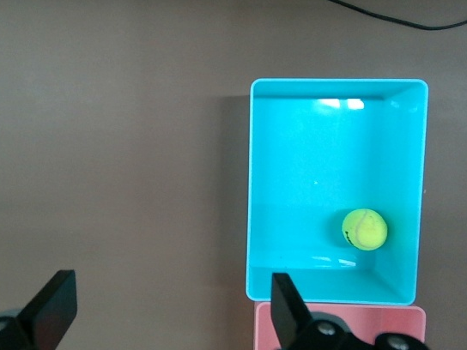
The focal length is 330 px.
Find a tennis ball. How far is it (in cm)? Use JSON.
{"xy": [363, 226], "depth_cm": 51.2}
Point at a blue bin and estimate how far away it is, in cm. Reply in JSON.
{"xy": [338, 144], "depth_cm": 56.2}
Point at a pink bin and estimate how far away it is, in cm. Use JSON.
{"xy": [366, 321], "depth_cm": 57.7}
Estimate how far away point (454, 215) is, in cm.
55.8
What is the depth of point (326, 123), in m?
0.561
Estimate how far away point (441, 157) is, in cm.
55.3
